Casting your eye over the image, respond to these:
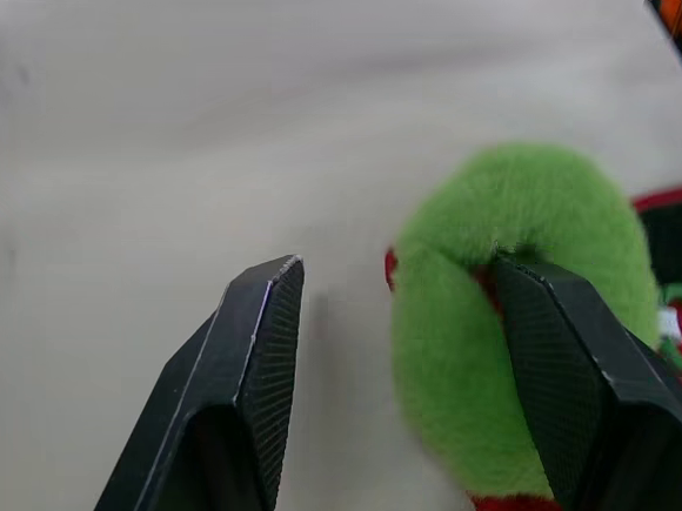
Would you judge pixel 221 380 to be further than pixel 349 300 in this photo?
No

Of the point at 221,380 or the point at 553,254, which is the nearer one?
the point at 221,380

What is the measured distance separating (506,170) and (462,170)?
10mm

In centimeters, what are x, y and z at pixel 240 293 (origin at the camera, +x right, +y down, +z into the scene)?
(-1.7, 0.6, 7.7)

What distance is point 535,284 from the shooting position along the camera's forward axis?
3.28 inches

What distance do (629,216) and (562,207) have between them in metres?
0.02

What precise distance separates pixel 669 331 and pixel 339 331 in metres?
0.08

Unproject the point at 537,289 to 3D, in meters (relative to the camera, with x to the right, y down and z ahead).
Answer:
(0.036, 0.006, 0.082)

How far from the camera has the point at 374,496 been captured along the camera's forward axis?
0.290 ft

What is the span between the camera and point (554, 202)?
0.10 metres

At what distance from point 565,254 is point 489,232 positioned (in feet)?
0.05

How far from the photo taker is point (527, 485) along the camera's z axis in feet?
0.28

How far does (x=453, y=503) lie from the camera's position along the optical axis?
0.09 meters

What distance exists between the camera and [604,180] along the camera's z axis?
0.10 meters

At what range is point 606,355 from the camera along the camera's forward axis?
0.199ft

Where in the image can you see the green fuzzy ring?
[450,363]

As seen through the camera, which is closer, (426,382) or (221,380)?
(221,380)

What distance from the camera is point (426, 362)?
9.4cm
